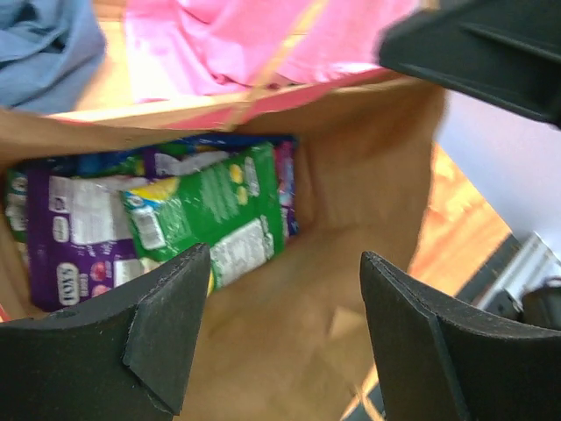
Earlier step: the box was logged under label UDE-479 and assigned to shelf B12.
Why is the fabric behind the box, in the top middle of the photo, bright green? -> The fabric there is not green; it is pink.
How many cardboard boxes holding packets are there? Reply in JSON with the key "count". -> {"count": 1}
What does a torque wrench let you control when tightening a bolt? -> It lets you control how much turning force is applied to the bolt.
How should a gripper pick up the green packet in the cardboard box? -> Grip it gently by an edge or a fold so the thin wrapper doesn't tear or burst.
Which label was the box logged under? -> UDE-479
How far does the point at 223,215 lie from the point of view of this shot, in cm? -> about 34.6 centimeters
